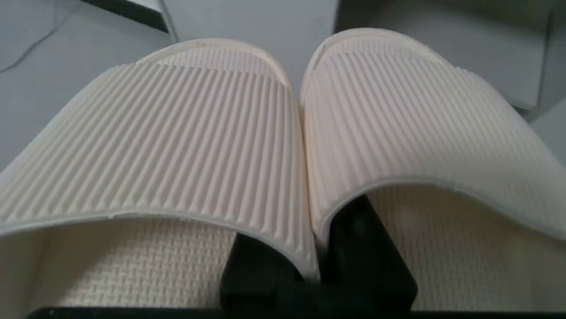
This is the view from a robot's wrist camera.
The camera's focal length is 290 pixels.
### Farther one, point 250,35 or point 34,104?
Point 34,104.

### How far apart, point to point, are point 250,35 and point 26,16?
45.5 inches.

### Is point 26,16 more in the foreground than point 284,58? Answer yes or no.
No.

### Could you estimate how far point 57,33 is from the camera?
40.4 inches.

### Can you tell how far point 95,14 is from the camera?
41.5 inches.

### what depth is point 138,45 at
38.6 inches.

